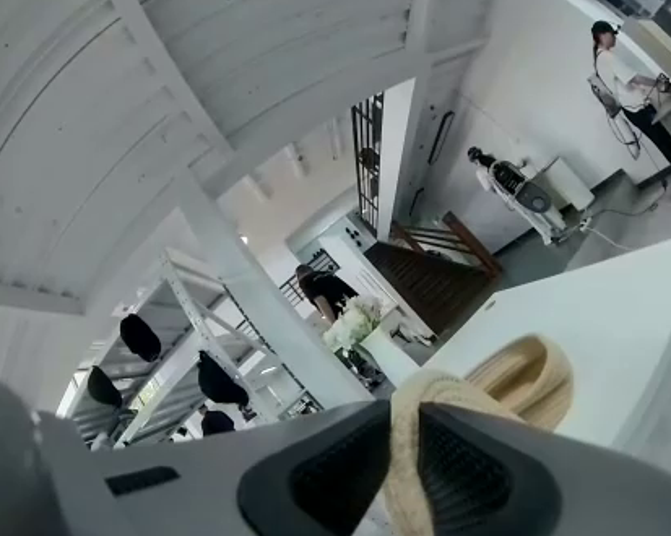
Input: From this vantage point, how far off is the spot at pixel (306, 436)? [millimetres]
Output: 72 mm
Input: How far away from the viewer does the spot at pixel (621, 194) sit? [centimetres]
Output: 140.3 cm
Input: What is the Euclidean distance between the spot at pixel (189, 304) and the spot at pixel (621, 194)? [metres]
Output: 3.692 m
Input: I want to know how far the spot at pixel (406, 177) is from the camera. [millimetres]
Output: 4319 mm
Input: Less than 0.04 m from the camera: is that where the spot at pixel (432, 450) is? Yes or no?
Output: no
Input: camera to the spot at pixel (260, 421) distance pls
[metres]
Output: 0.910 m
